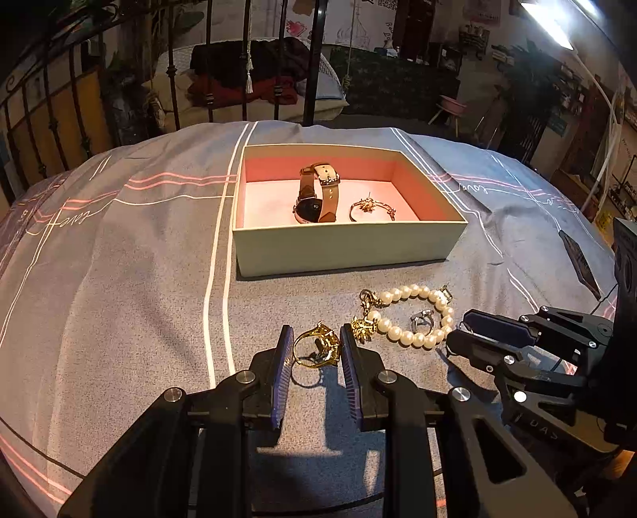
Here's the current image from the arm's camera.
| spatial distance the tan-strapped watch located at (315,199) to the pale green box located at (350,247) (metres) | 0.088 |
| spatial distance the spot at pixel (373,317) to the spot at pixel (505,349) (metres) | 0.093 |
| spatial distance the spot at pixel (321,119) to the spot at pixel (376,69) (metres) | 1.306 |
| spatial distance the spot at pixel (212,268) to the spot at pixel (133,301) (metres) | 0.072 |
| the spot at pixel (133,301) depth from viewpoint (metres) | 0.149 |
